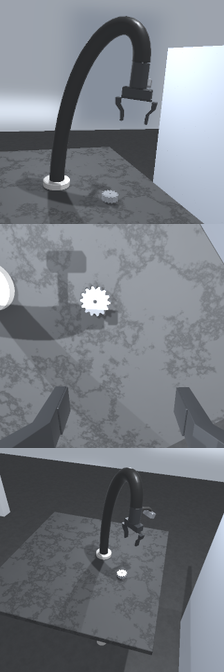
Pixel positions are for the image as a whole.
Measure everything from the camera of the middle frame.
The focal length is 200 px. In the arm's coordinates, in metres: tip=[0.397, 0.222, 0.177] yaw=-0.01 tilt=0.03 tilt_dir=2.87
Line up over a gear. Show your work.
Gear: pixel (93, 303)
Going straight down, the gripper lands at: (126, 307)
Error right in the picture ~ -0.059 m
Error up in the picture ~ 0.011 m
Picture right, in the arm's axes = (cos(yaw), sin(yaw)) = (cos(-0.01), sin(-0.01)) = (1.000, -0.010)
Picture up, in the arm's axes = (-sin(yaw), cos(yaw)) = (0.010, 1.000)
Move = error right * picture right + error up * picture up = -0.059 * (1.000, -0.010) + 0.011 * (0.010, 1.000) = (-0.059, 0.012) m
New position = tip + move = (0.397, 0.222) + (-0.059, 0.012) = (0.338, 0.234) m
Length of the move = sqrt((-0.059)**2 + 0.012**2) = 0.060 m
Already lined up (within 0.02 m)? 0.060 >= 0.02, so no
